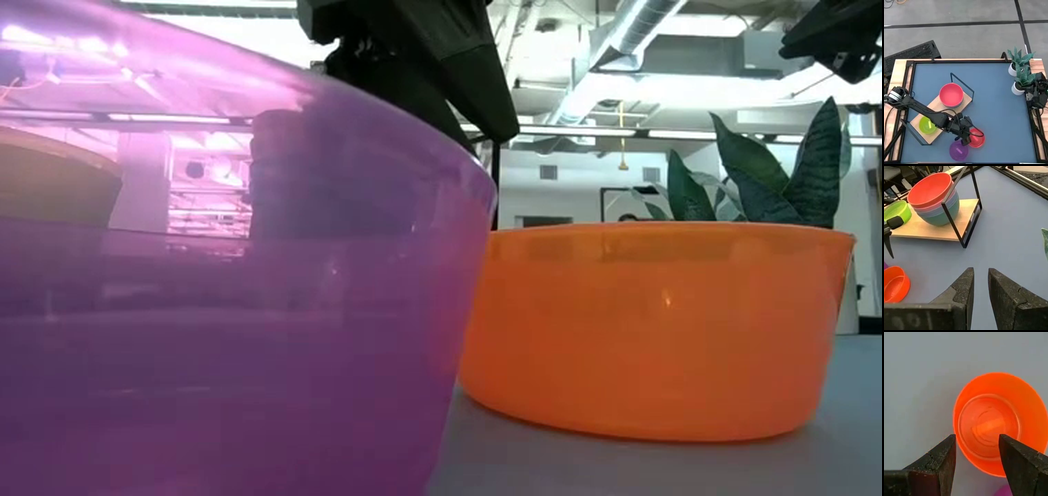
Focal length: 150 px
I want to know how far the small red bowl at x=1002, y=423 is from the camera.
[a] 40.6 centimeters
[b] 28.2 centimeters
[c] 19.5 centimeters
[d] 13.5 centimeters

c

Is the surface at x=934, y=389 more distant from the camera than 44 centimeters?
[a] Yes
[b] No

b

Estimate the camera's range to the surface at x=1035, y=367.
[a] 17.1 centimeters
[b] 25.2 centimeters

b

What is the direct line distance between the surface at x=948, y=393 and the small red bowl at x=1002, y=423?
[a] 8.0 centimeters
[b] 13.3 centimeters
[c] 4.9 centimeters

a

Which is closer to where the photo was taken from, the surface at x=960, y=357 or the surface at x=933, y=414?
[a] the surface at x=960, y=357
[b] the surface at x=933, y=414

b

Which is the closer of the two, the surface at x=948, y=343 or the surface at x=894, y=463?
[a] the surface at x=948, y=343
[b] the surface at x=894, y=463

b

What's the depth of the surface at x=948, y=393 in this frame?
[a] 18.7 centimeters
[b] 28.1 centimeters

a

